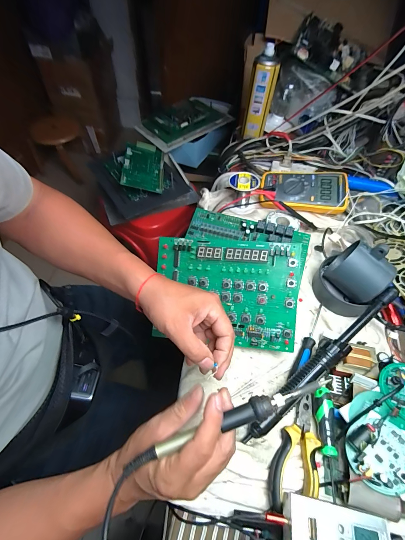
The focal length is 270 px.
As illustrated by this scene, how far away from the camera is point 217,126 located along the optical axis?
92.9 centimetres

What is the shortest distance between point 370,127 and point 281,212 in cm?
41.3

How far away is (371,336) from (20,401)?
0.507m

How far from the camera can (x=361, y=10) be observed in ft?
2.404

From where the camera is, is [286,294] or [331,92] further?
[331,92]

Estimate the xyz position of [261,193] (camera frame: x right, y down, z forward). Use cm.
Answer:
(12.4, -16.1, 56.3)

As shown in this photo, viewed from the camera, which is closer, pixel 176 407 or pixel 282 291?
pixel 176 407

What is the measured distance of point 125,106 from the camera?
1.796 metres

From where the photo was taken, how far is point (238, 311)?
40.6 cm

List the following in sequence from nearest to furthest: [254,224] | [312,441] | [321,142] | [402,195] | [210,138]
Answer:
[312,441] → [254,224] → [402,195] → [321,142] → [210,138]

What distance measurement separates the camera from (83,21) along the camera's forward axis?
1245mm

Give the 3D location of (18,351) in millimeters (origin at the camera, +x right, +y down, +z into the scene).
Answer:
(-220, 98, 321)

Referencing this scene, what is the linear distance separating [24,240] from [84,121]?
144.6 cm

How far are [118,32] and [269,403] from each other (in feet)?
6.085

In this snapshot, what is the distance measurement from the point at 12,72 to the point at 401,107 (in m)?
1.685

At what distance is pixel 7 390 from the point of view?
310 mm

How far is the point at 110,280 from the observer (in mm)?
345

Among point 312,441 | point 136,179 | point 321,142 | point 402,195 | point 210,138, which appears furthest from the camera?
point 210,138

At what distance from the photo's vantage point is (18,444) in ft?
1.135

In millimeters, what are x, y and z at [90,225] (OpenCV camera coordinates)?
(-152, -61, 363)

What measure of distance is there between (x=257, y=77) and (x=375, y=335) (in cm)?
61.6

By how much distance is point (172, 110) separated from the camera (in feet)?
3.201

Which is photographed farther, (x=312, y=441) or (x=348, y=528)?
(x=312, y=441)
